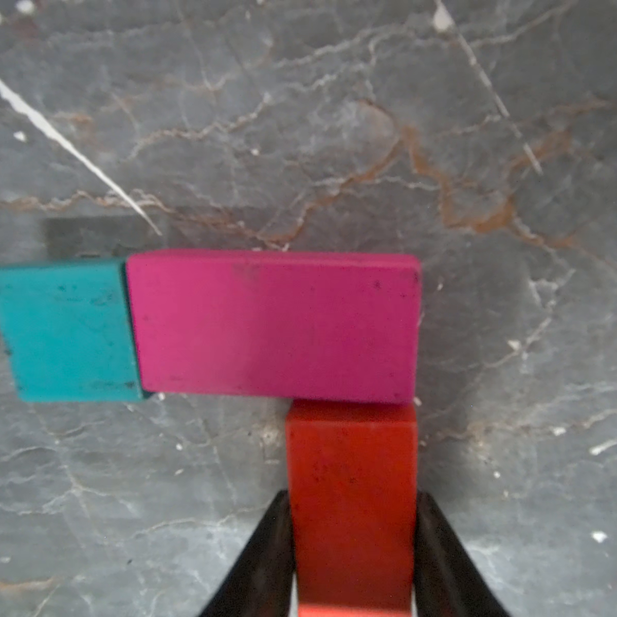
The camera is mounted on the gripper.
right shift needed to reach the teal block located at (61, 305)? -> No
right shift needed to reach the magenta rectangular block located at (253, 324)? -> No
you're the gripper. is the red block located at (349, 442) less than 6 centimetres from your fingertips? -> Yes
